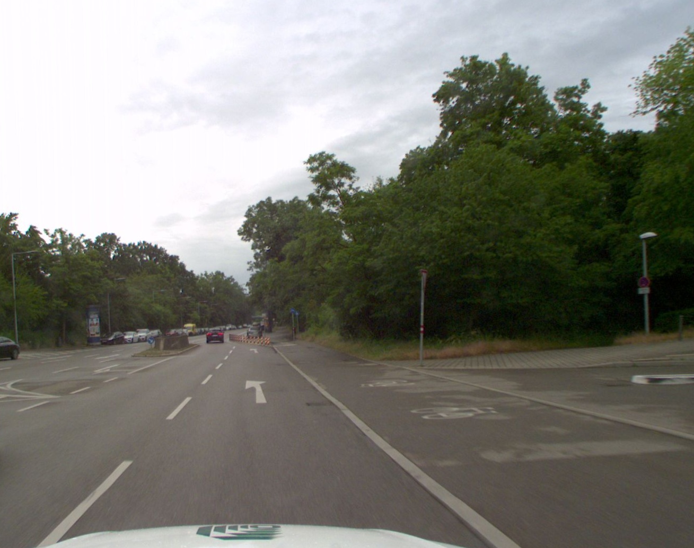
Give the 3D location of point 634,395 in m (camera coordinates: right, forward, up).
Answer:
(4.93, 10.33, -2.19)

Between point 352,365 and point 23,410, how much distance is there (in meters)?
12.6

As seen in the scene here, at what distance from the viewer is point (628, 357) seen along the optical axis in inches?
706

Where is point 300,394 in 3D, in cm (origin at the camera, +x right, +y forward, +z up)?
(-114, 1194, -280)

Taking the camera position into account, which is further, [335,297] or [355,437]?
[335,297]

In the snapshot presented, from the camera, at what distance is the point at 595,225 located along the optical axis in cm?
2796

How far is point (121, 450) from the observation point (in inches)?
237

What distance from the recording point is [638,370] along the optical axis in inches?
582

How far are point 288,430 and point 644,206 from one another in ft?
68.3

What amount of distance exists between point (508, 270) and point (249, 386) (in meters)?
12.6

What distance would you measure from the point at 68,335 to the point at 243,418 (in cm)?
5325

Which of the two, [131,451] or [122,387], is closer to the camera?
[131,451]

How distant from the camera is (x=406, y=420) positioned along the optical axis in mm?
8230

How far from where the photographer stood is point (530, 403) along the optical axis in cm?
941

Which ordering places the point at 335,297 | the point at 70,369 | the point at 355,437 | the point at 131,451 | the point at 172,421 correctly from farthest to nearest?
the point at 335,297 > the point at 70,369 > the point at 172,421 > the point at 355,437 > the point at 131,451

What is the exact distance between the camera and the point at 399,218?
2449cm

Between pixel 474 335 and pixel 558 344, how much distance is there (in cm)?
358

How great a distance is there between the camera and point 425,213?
23689mm

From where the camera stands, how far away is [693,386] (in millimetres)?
11494

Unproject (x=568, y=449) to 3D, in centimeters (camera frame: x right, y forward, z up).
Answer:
(237, 625, -196)

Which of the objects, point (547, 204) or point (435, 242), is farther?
point (547, 204)

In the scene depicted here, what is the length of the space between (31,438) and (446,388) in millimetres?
8395

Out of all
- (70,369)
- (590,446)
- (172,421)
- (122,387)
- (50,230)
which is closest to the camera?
(590,446)
